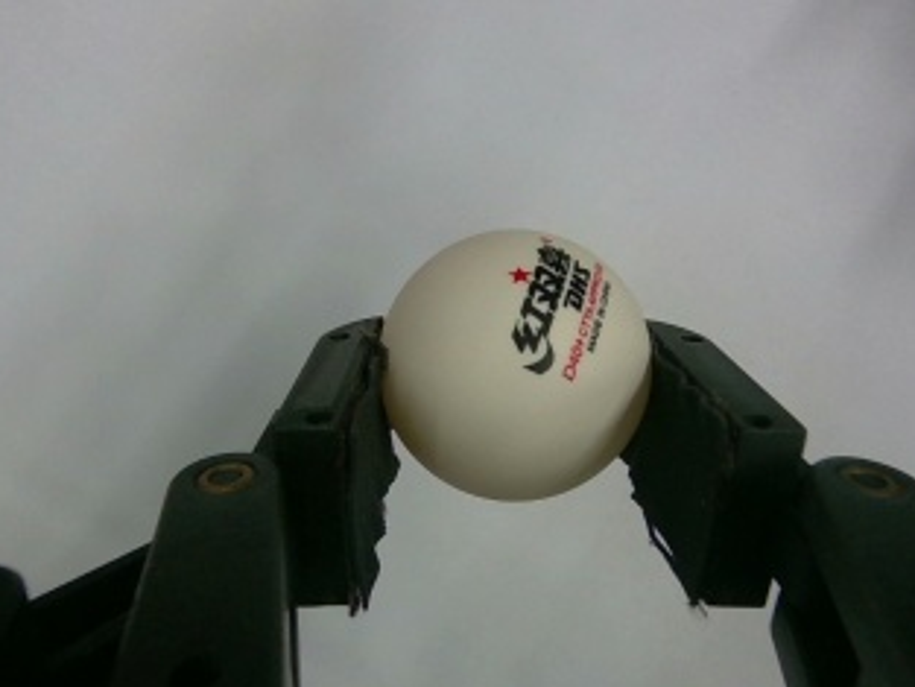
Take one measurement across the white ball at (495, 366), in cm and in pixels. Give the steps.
True size ≈ 3.9 cm
Edges: (387, 366), (650, 366)
Size in pixels = 650 − 387 = 263 px
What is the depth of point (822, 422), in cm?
23.4
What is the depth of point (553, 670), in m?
0.221
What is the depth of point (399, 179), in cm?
23.2
